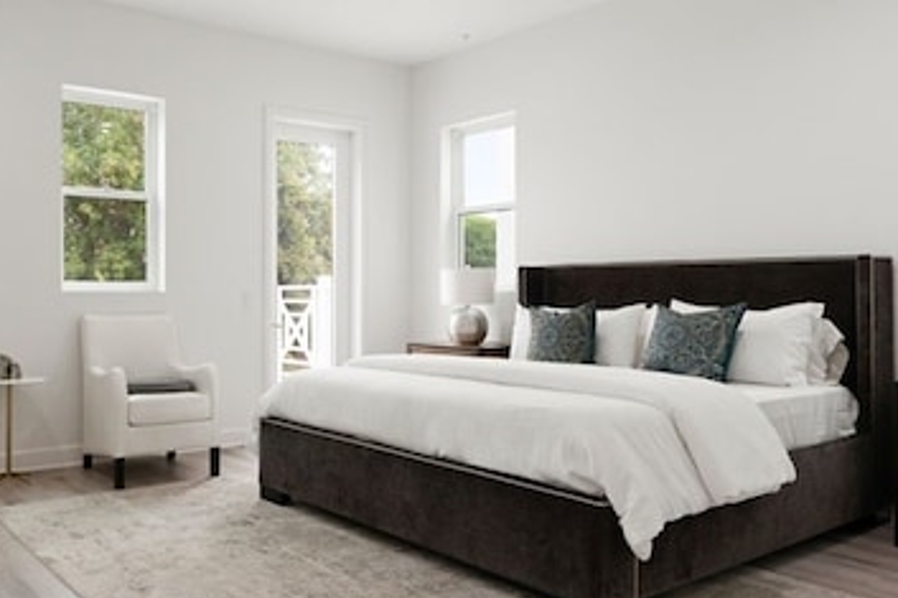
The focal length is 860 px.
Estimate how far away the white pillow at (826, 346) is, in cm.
403.5
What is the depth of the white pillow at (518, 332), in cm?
513.5
